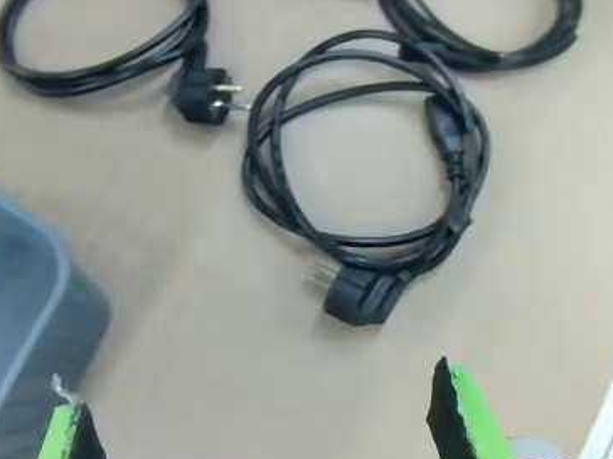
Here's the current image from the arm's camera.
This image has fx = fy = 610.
What's the depth of the plugged coil near column 356, row 295 in this frame (mm)? Just the number.
347
Which object, pixel column 53, row 200 or pixel column 536, row 10, has more distance to the camera?
pixel column 536, row 10
what is distance of pixel column 169, row 19 to the camera
[mm] Just the number.
415
what is distance of pixel column 608, row 365 to the camera
[mm] Just the number.
377
Find the distance between pixel column 288, row 184 and the camera. [mm] Just the number.
381
Along the viewing direction, how far away is pixel column 418, row 377 (mm)? Just the number.
365
